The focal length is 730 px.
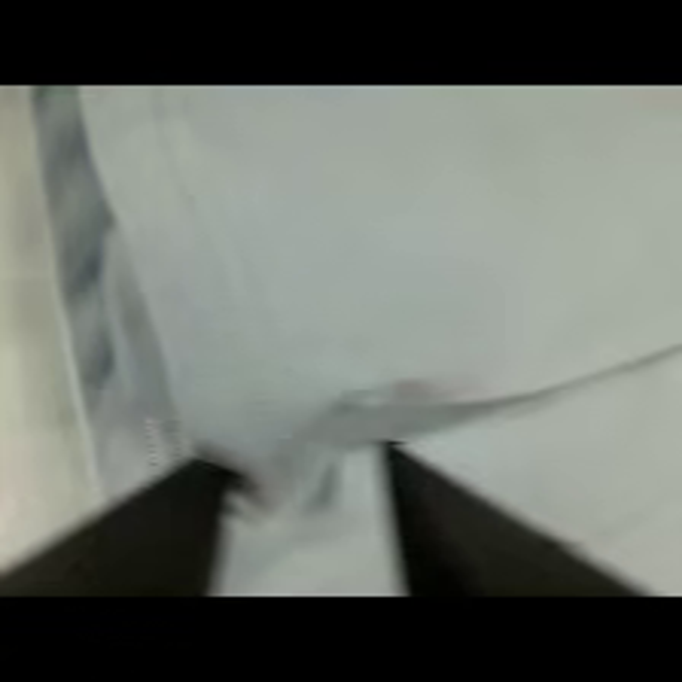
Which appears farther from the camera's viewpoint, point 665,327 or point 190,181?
point 665,327

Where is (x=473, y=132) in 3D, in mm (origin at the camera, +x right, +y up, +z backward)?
(42, 59, -196)

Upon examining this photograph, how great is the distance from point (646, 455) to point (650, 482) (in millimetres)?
13

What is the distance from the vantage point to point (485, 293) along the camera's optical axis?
0.215m

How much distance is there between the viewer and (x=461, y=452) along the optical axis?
232 millimetres

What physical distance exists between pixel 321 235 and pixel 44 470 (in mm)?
94

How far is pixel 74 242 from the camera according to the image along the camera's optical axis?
17.2 centimetres

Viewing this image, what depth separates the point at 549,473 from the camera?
9.80 inches

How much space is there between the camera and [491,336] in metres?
0.221

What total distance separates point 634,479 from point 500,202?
123mm

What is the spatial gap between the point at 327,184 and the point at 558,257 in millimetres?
78

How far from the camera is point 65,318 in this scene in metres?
0.177

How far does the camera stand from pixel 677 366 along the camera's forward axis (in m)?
0.252

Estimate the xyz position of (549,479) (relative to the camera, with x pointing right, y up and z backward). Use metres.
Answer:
(0.079, -0.043, -0.250)

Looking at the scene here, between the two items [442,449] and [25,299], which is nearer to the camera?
[25,299]

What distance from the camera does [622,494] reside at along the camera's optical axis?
26.5 cm

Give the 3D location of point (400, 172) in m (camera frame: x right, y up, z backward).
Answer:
(0.022, 0.048, -0.193)

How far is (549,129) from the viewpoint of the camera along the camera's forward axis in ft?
0.666

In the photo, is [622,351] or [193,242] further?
[622,351]

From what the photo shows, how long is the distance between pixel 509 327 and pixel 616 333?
0.136 feet

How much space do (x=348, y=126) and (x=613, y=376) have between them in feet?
0.413
